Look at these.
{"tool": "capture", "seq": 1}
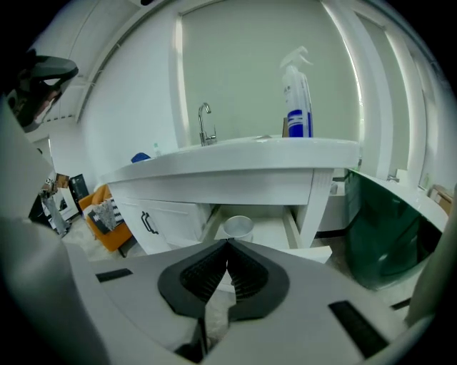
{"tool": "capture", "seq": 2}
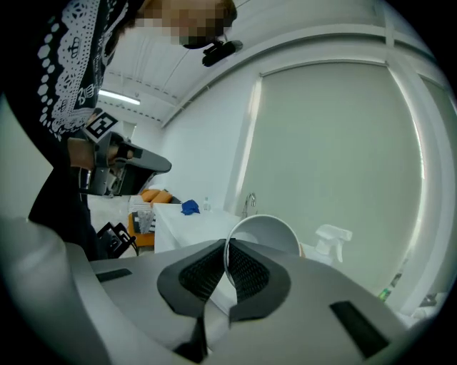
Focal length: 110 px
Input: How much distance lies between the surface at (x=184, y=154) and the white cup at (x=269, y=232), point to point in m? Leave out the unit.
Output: 1.822
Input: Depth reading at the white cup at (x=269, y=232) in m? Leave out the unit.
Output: 0.121
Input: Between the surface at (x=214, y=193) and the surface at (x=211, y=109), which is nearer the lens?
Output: surface at (x=214, y=193)
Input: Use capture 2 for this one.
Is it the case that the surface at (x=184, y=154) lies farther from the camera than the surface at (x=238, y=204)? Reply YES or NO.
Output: YES.
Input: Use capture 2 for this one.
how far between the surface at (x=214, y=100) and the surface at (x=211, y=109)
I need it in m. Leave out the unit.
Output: 0.204
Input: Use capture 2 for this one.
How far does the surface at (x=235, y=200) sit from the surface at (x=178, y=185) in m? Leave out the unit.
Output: 1.094
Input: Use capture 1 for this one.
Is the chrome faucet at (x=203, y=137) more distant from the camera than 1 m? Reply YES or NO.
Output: NO.
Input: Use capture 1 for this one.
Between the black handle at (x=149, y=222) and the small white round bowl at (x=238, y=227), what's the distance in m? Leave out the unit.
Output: 0.432
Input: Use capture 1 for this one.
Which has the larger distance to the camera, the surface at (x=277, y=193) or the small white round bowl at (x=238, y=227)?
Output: small white round bowl at (x=238, y=227)
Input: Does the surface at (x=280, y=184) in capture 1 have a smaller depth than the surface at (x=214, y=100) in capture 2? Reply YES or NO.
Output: YES.
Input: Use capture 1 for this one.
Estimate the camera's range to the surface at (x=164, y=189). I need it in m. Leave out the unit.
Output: 0.311
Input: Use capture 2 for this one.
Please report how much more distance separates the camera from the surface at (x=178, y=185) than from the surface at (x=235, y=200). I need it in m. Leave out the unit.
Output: 0.609
